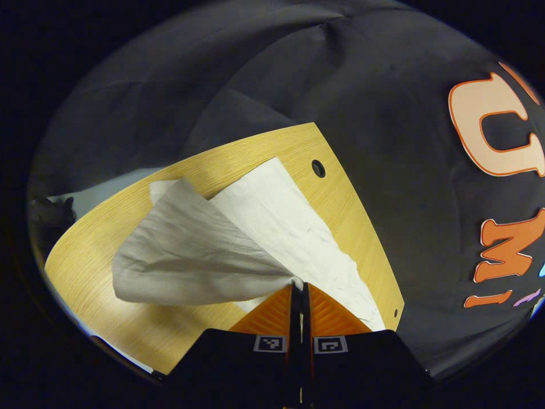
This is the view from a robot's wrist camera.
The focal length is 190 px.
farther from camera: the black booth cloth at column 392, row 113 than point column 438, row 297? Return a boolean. false
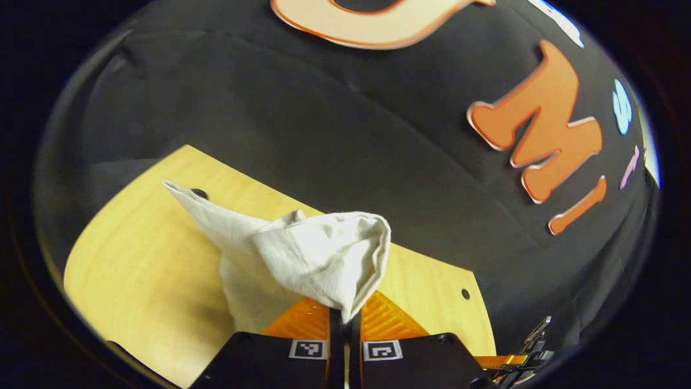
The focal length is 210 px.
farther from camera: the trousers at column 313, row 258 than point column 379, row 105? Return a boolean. false
